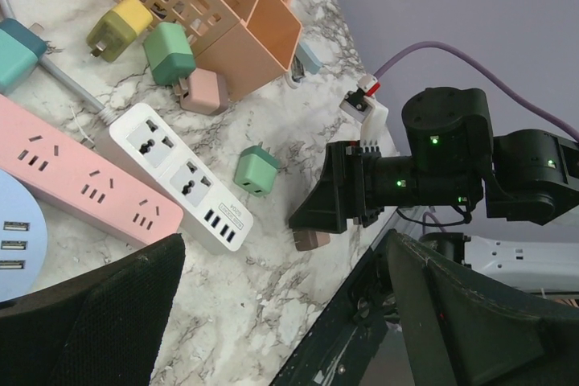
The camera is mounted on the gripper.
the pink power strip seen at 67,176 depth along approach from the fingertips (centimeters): 8.9
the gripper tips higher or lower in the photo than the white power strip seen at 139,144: lower
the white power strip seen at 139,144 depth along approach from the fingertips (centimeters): 13.9
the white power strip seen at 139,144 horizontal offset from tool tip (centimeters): left by 12.7
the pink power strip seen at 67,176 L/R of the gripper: left
